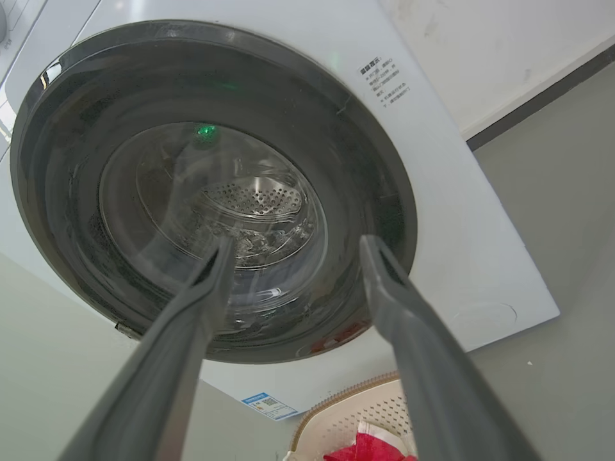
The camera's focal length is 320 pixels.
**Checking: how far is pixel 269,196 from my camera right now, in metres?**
approx. 0.45 metres

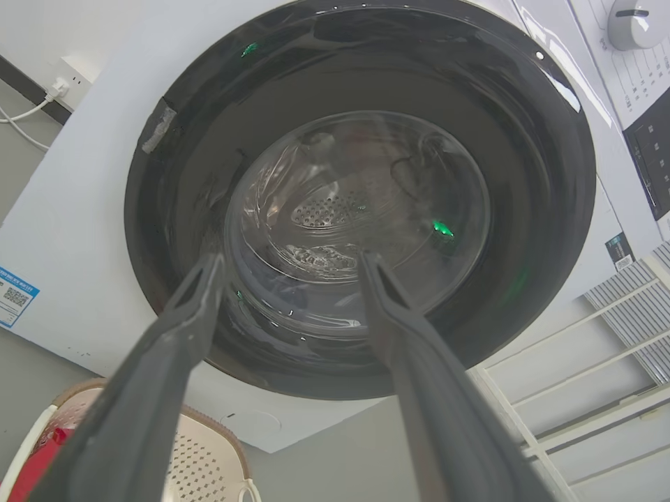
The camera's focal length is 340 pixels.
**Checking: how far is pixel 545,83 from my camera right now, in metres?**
approx. 0.33 metres

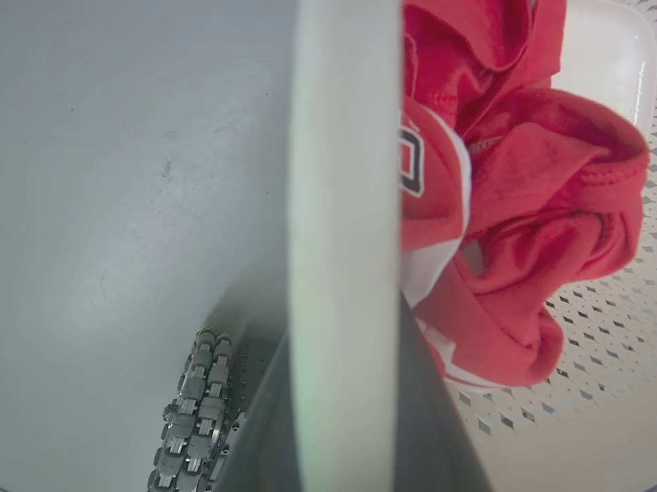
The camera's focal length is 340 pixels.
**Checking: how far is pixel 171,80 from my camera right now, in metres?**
approx. 0.39 metres

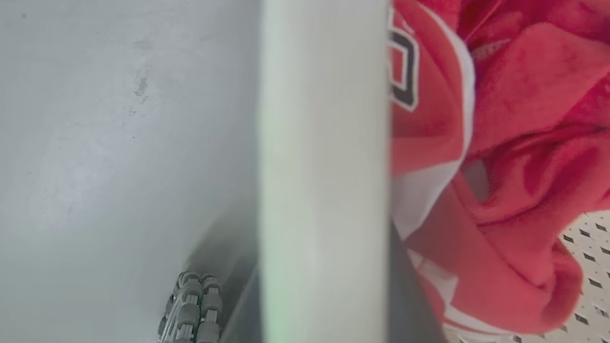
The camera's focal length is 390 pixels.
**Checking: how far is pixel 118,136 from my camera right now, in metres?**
approx. 0.41 metres

